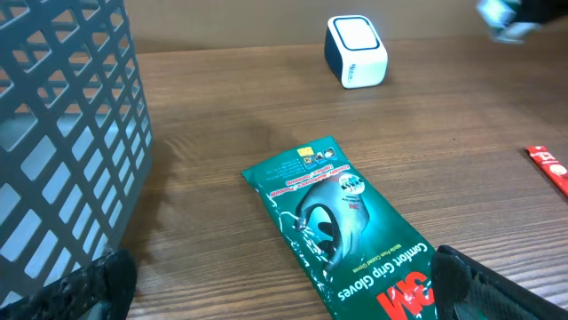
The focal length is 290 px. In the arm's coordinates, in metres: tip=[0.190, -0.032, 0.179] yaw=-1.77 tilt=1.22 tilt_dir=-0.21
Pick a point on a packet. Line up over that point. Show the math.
Packet: at (364, 254)
Spot straight below the gripper: below the image
Error right in the image ~ 0.087 m
Error up in the image ~ 0.090 m
Image right, in the arm's axes = (cos(yaw), sin(yaw)) = (cos(-1.77), sin(-1.77)) = (-0.198, -0.980)
Image up, in the arm's axes = (-sin(yaw), cos(yaw)) = (0.980, -0.198)
Move = error right * image right + error up * image up = 0.087 * (-0.198, -0.980) + 0.090 * (0.980, -0.198) = (0.071, -0.103) m
Target = tip + move = (0.190, -0.032) + (0.071, -0.103) = (0.261, -0.135) m
Distance to move = sqrt(0.071**2 + (-0.103)**2) = 0.125 m
Lined up before moving (within 0.02 m)? 0.125 >= 0.02, so no
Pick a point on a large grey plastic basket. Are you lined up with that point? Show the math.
Large grey plastic basket: at (75, 132)
Spot straight below the gripper: below the image
Error right in the image ~ -0.140 m
Error up in the image ~ 0.105 m
Image right, in the arm's axes = (cos(yaw), sin(yaw)) = (cos(-1.77), sin(-1.77)) = (-0.198, -0.980)
Image up, in the arm's axes = (-sin(yaw), cos(yaw)) = (0.980, -0.198)
Move = error right * image right + error up * image up = -0.140 * (-0.198, -0.980) + 0.105 * (0.980, -0.198) = (0.131, 0.116) m
Target = tip + move = (0.190, -0.032) + (0.131, 0.116) = (0.321, 0.084) m
Distance to move = sqrt(0.131**2 + 0.116**2) = 0.175 m
Lined up (within 0.02 m)? 0.175 >= 0.02, so no
